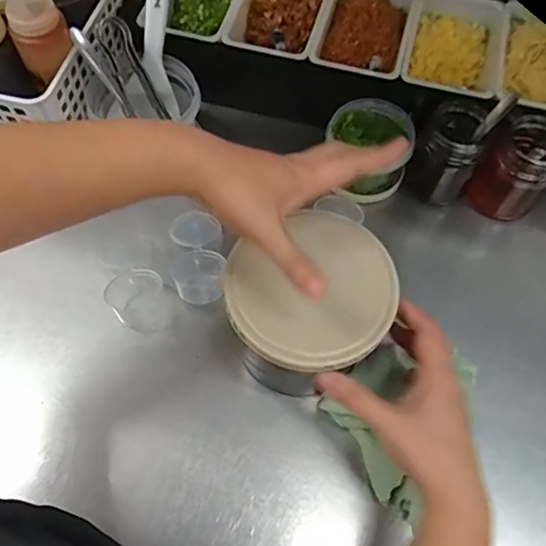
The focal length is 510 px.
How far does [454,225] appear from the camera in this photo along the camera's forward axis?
21.89 inches

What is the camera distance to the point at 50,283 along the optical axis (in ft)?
1.536

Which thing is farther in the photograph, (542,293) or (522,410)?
(542,293)

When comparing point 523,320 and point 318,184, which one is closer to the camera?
point 318,184

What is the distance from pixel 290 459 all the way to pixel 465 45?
46.1 cm

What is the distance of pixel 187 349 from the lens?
46.3 cm

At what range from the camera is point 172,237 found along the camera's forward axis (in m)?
0.503

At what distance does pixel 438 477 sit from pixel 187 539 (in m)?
0.202

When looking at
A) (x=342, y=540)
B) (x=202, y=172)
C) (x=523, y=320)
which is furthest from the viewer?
(x=523, y=320)

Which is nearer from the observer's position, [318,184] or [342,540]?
[318,184]

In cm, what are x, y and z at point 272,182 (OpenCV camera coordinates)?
(-0.1, -5.4, 31.0)

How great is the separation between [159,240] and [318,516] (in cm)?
28.6

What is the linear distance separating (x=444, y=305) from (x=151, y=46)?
1.230ft

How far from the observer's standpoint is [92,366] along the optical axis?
1.493 ft

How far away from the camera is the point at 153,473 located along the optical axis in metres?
0.418

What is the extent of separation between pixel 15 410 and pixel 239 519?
21.3cm

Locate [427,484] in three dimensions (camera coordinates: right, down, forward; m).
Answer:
(0.094, 0.129, 0.310)

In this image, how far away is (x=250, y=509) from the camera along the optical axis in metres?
0.401

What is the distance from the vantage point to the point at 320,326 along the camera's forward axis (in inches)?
14.42

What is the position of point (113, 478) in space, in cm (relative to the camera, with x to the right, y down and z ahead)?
(-13.3, 17.1, 41.7)

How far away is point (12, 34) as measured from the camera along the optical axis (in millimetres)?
436

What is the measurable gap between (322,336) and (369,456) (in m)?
0.121

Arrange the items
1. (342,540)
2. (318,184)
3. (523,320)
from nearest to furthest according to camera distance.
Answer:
1. (318,184)
2. (342,540)
3. (523,320)
